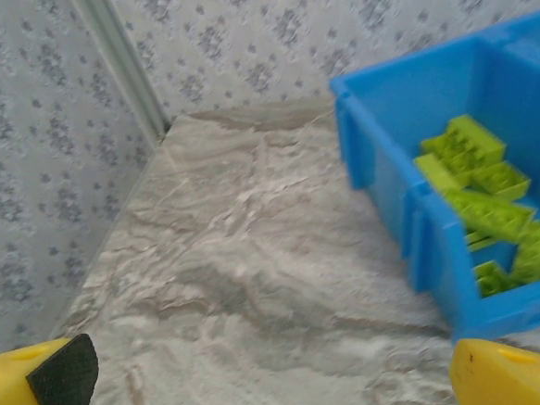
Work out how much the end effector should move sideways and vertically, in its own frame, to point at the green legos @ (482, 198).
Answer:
Move 17.2cm right and 3.6cm down.
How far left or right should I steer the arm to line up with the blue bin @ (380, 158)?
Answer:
Roughly 8.5cm right.
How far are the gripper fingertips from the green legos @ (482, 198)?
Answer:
The gap is 26.8cm.
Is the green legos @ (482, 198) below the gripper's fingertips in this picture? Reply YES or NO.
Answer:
NO.
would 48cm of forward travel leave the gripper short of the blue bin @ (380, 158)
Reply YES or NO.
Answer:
NO
